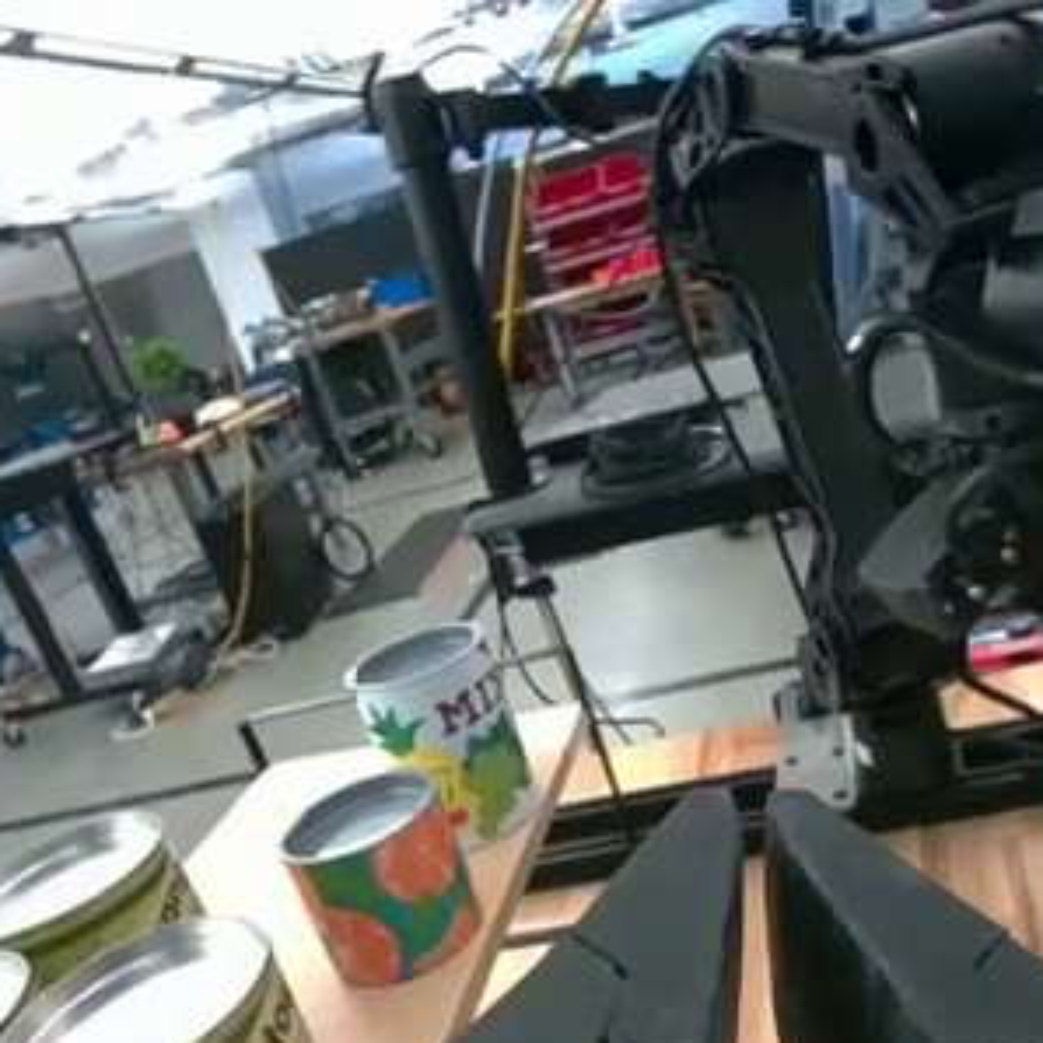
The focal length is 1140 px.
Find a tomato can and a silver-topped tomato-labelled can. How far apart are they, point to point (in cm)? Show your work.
Tomato can: at (369, 845), depth ≈ 40.4 cm
Silver-topped tomato-labelled can: at (89, 890), depth ≈ 34.2 cm
Difference in the image plane ≈ 7.0 cm
Depth difference = 40.4 − 34.2 = 6.2 cm
Total distance = √(difference in the image plane² + depth difference²) = √(7.0² + 6.2²) = 9.4 cm
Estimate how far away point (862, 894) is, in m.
0.081
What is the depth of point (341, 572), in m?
4.685
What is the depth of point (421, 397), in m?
5.655
